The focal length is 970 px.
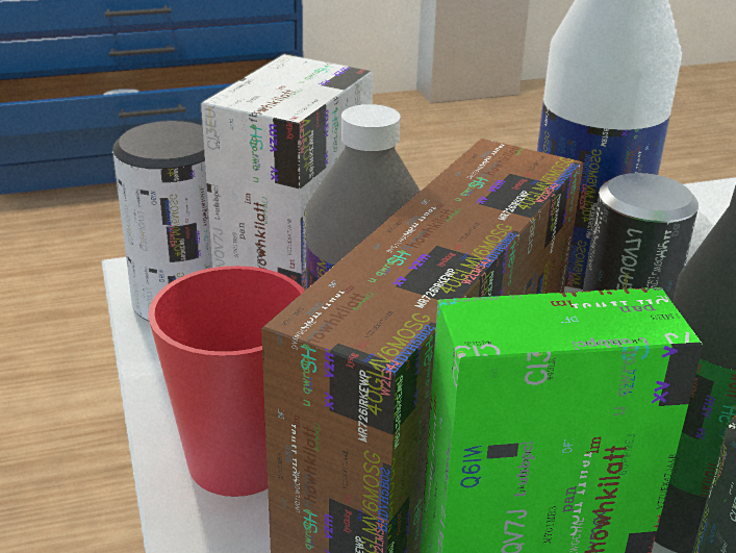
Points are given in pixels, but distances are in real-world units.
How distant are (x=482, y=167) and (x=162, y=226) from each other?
20.7 cm

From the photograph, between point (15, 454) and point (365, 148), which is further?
point (15, 454)

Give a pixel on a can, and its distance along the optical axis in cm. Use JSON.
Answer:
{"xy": [162, 206], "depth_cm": 59.0}

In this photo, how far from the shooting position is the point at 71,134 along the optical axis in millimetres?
2286

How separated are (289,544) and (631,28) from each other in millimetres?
331

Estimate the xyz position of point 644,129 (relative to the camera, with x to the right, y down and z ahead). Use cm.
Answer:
(16.1, -8.5, 56.4)

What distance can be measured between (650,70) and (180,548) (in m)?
0.360

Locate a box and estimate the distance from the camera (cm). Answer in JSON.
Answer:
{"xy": [383, 352], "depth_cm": 37.0}

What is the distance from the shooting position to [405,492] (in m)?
0.407

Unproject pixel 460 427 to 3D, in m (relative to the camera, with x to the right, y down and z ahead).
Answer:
(0.034, 0.055, 0.356)

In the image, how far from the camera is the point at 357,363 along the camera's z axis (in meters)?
0.366

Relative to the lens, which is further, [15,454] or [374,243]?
[15,454]

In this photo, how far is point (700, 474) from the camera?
458mm

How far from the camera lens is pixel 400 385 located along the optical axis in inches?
14.42

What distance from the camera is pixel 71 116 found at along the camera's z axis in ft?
7.231

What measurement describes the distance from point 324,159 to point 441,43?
2.376m

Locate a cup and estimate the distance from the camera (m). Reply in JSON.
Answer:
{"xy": [216, 379], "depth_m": 0.459}

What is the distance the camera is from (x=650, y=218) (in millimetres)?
510

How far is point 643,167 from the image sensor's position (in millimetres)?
579
